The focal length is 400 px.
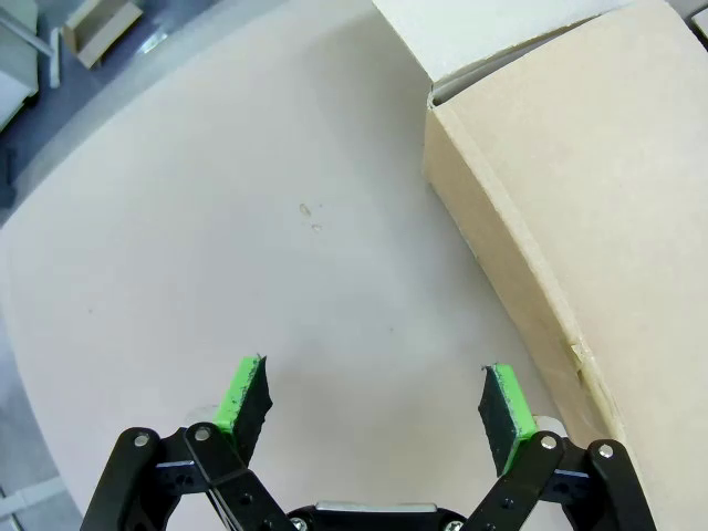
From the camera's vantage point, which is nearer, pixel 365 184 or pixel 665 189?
pixel 665 189

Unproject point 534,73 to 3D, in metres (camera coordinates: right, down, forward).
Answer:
(0.070, -0.077, 0.132)

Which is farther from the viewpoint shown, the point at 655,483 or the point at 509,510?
the point at 655,483

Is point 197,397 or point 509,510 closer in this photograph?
point 509,510

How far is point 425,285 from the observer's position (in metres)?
0.239

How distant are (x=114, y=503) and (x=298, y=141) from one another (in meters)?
0.236

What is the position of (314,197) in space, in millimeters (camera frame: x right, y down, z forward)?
(-25, -47, 253)

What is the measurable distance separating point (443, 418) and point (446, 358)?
0.123 ft

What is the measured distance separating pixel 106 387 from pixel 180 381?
7.4 cm

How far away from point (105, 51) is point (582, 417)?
190.4 cm

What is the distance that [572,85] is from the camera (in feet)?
0.429

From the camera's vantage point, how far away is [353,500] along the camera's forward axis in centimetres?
23.2

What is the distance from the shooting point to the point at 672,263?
12.0 centimetres

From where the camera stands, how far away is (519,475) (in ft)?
0.289

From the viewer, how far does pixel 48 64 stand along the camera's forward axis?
54.02 inches

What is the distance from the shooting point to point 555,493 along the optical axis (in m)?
0.094

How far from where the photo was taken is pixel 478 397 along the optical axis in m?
0.228

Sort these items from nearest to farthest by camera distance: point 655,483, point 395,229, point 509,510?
point 509,510 < point 655,483 < point 395,229

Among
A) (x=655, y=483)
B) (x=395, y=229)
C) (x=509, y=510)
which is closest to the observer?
(x=509, y=510)

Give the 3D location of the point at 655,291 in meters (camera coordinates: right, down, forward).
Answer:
(0.113, 0.008, 0.121)

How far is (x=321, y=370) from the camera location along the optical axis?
0.795 ft

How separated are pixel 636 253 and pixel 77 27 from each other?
1.970m

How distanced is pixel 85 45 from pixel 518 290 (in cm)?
185.0
